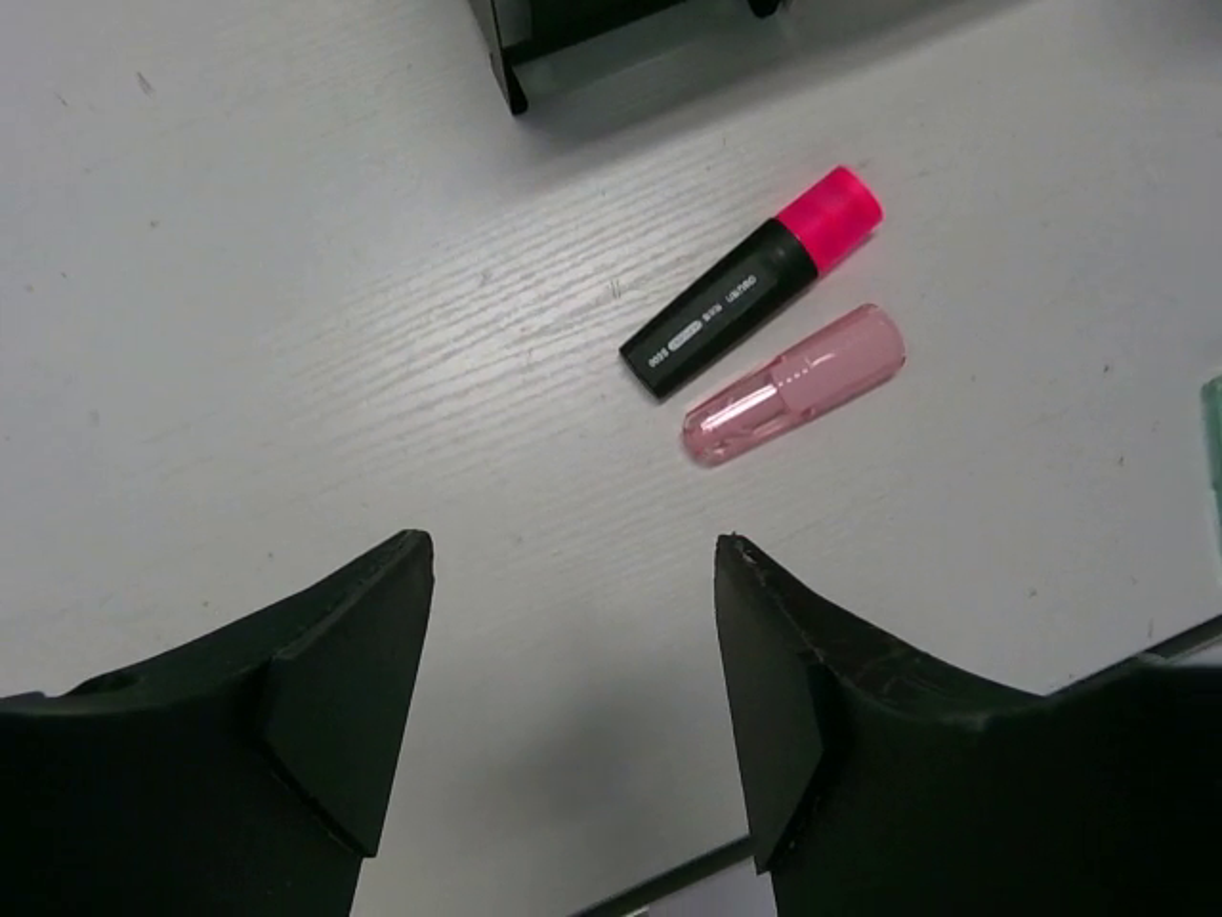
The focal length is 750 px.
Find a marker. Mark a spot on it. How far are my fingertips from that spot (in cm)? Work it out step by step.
Where the fingertips would meet: at (569, 550), depth ≈ 14.9 cm
Marker: at (829, 220), depth ≈ 26.4 cm
Ahead = object depth − fingertip depth = 26.4 − 14.9 = 11.5 cm
Right of the fingertips ≈ 8.8 cm
Down from the fingertips ≈ -10.3 cm
Straight-line distance = √(ahead² + right² + down²) = √(11.5² + 8.8² + (-10.3)²) = 17.8 cm
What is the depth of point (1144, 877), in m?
0.04
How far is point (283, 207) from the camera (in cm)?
27.6
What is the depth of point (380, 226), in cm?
27.6
